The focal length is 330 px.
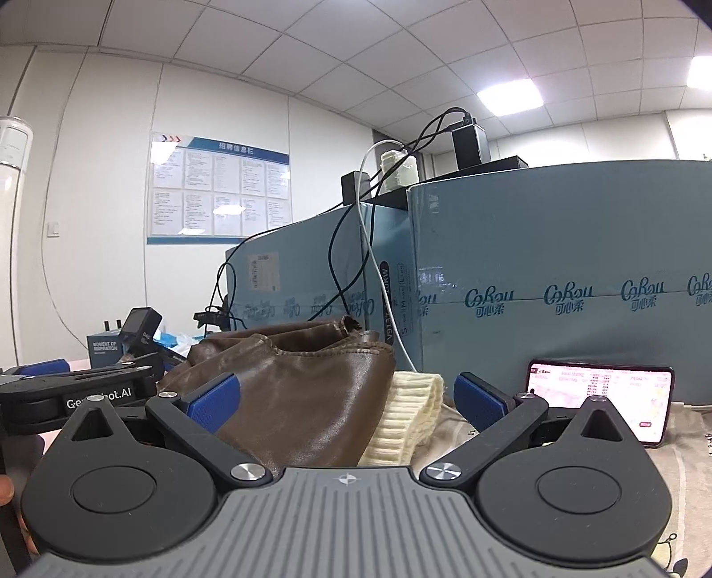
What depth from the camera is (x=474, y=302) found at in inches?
13.38

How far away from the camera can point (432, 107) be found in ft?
9.596

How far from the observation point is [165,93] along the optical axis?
1.891 m

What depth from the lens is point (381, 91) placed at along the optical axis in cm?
270.0

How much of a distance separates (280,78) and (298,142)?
2.123 ft

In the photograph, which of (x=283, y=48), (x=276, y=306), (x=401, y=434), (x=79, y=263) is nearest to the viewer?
(x=401, y=434)

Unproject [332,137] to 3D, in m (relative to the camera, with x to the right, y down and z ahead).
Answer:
(-0.192, -1.616, 3.053)

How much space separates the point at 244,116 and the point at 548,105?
2.907 metres

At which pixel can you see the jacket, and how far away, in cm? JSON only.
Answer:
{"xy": [307, 396], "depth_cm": 25.9}

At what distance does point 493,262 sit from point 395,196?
209 mm

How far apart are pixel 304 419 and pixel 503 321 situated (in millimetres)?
224

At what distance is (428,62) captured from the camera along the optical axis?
219.2 centimetres

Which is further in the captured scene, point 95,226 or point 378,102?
point 378,102

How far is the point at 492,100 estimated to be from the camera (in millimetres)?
2481

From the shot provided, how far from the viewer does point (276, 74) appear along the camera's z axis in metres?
2.357

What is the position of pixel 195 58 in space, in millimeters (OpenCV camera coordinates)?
(-1242, -1919, 1915)

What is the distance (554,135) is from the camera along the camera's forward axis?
287.6 cm

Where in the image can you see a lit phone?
[635,395]

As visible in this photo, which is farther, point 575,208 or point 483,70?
point 483,70

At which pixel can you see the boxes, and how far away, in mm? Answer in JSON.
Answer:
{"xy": [556, 289], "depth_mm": 289}
